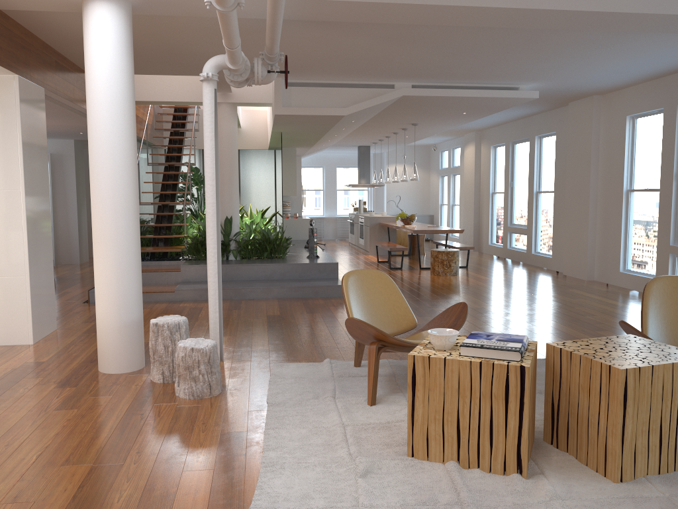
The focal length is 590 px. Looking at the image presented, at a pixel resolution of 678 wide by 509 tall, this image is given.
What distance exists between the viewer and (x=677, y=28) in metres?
4.82

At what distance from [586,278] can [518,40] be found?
179 inches

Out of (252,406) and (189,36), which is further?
(189,36)

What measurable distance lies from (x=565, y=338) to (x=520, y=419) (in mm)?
2807

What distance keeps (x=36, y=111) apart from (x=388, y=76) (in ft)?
12.8

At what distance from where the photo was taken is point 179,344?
372 cm

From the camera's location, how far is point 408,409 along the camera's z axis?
2.79 metres

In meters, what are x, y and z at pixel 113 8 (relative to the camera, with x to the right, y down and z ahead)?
(-1.54, -1.67, 4.01)

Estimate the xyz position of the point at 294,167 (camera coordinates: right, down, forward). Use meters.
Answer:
(-0.92, -1.79, 12.08)

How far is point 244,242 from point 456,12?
4.87m

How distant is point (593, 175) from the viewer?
863 centimetres

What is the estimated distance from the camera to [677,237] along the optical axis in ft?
23.3

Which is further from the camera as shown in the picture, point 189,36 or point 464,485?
point 189,36

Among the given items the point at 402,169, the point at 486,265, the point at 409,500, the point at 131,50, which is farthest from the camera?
the point at 402,169

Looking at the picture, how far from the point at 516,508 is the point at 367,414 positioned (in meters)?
1.19

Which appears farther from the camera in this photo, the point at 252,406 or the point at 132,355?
the point at 132,355

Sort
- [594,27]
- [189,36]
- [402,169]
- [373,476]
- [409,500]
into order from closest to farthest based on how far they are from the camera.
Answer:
[409,500]
[373,476]
[594,27]
[189,36]
[402,169]

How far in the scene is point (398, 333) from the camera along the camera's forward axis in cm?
413

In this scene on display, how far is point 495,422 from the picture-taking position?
2.64 m

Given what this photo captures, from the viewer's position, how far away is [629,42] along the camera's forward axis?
5.56 meters

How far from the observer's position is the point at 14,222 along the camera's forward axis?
497 centimetres

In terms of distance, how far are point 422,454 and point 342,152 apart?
14.7 metres

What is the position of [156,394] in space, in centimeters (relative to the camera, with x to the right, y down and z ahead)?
(-117, 90, 377)
